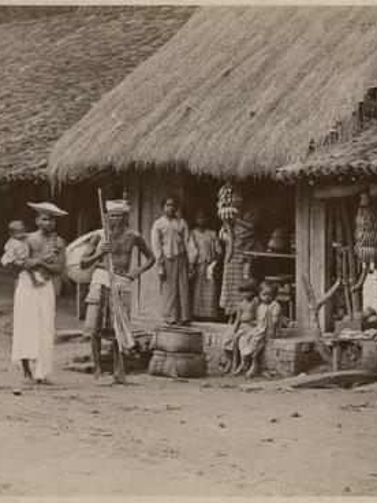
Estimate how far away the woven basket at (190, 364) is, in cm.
1093.8
